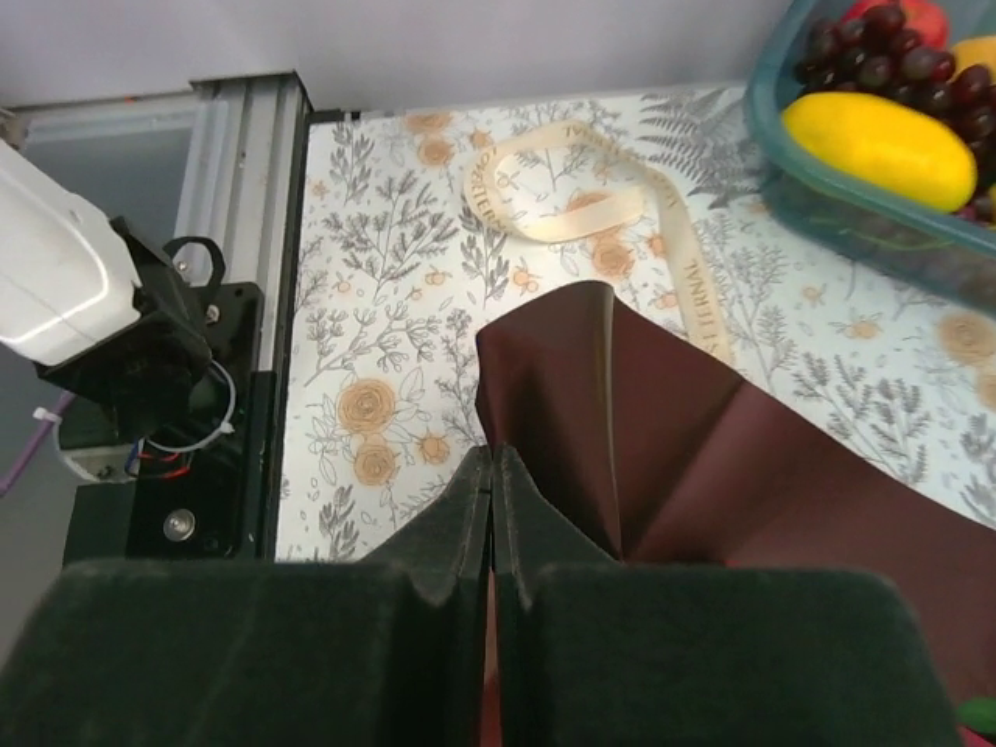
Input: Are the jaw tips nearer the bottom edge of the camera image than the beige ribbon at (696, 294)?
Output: yes
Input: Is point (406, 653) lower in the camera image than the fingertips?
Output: yes
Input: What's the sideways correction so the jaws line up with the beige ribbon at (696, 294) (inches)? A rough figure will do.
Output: right by 5 inches
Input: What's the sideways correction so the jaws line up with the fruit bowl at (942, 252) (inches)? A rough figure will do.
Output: right by 11 inches
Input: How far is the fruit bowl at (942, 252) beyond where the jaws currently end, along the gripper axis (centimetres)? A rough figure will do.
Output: approx. 22 centimetres
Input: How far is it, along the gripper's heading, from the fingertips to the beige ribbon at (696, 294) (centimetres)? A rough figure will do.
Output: approx. 24 centimetres
